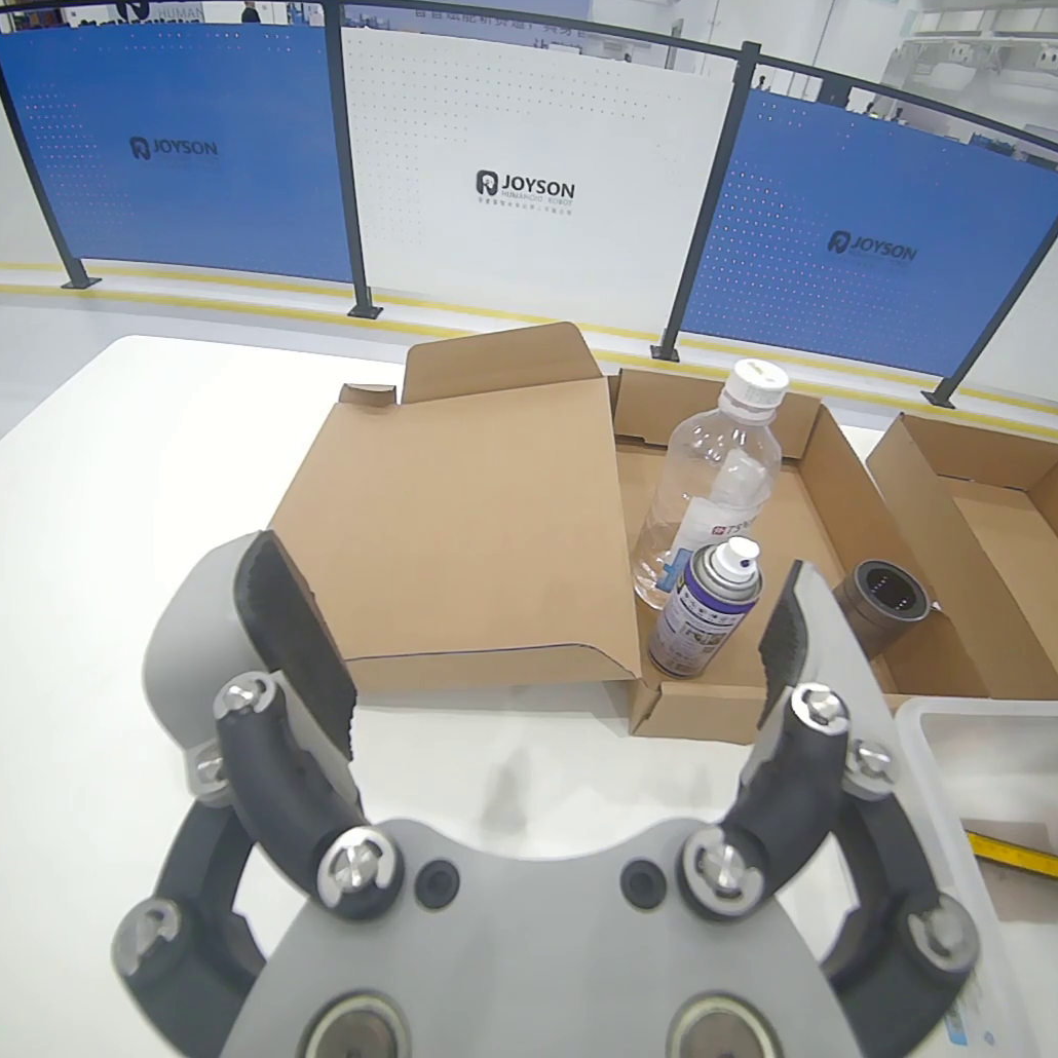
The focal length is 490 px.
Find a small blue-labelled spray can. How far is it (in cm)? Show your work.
Position in the image: (708, 611)
Edges: (676, 585), (737, 625)
Apparent span = sqrt((737 - 676)**2 + (625 - 585)**2) = 73 px
Physical span ~ 4.0 cm
Depth = focal length * physical span / apparent span = 490 * 4.0 / 73 = 26.8 cm
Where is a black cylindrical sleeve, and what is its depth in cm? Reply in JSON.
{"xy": [883, 599], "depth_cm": 32.4}
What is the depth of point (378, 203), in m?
2.013
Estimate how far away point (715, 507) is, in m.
0.285
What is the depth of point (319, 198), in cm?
200.5
